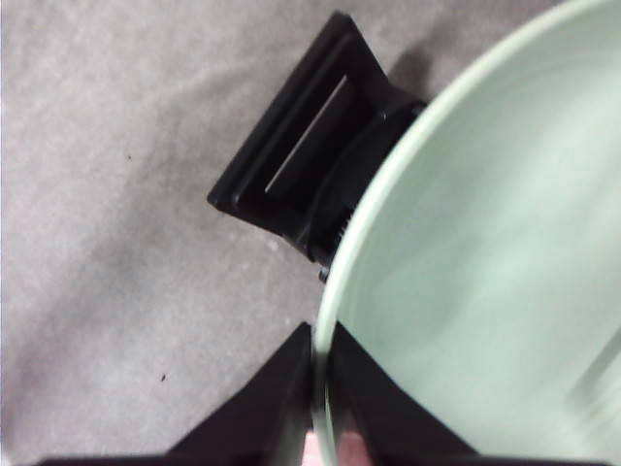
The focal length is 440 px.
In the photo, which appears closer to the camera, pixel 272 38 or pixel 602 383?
pixel 602 383

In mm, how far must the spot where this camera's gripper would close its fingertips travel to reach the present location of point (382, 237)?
34

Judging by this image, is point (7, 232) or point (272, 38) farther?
point (7, 232)

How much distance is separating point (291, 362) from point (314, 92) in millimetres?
152

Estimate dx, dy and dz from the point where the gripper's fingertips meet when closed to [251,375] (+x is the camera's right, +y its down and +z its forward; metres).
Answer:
(-0.044, 0.063, 0.159)

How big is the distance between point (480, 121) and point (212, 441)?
107 millimetres

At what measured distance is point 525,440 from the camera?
0.551ft

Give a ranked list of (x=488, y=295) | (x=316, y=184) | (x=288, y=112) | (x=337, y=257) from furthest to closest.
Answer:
(x=316, y=184) > (x=288, y=112) > (x=488, y=295) > (x=337, y=257)

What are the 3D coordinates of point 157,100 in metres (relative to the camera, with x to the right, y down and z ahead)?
(-0.130, -0.106, 0.356)

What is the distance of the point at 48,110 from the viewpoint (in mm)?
406

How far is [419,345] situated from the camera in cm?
14.8

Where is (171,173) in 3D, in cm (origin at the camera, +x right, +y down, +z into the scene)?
(-11.3, -4.5, 33.7)

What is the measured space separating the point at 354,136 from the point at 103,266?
23.0 centimetres

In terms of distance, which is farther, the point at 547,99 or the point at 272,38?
the point at 272,38

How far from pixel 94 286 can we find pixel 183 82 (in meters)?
0.177

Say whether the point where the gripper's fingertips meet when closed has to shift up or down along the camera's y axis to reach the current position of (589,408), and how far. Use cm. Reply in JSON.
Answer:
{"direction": "down", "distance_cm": 4.2}

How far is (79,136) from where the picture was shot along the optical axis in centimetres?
38.4

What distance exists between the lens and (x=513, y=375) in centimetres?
16.3

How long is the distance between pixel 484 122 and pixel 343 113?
0.128 meters

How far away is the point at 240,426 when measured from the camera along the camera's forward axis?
0.241 ft

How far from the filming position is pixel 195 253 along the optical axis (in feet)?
1.035

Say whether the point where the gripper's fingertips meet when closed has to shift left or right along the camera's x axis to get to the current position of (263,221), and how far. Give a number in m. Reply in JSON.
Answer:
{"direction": "left", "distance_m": 0.031}

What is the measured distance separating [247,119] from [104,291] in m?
0.174

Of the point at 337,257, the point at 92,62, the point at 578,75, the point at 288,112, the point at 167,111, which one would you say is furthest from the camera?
the point at 92,62

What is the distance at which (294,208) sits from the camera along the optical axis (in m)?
0.246

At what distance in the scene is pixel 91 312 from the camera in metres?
0.344

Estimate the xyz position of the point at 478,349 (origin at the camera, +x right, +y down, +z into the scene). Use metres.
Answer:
(0.057, 0.042, 0.157)
